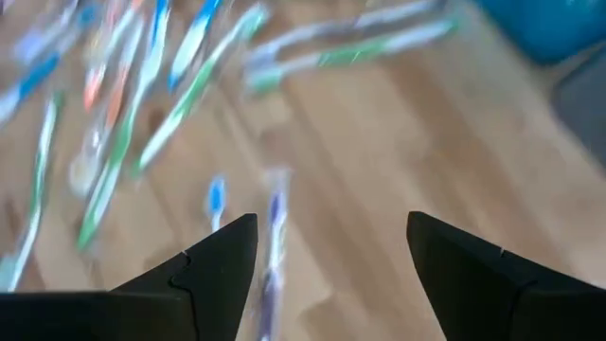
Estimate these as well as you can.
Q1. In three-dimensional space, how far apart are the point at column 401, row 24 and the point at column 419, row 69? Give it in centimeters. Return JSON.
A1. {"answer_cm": 4.3}

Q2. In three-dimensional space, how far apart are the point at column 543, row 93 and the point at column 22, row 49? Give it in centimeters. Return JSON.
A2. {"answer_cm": 48.1}

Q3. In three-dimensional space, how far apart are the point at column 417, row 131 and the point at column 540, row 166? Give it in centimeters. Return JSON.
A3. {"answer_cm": 9.4}

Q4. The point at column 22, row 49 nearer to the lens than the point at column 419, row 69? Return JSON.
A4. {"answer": false}

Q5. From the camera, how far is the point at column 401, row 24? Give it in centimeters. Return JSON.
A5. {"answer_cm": 25.8}

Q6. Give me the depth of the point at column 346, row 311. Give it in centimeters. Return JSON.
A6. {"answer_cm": 23.0}

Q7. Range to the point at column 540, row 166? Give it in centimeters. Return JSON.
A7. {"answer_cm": 22.9}

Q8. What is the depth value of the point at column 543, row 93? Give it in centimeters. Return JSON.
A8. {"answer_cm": 23.7}

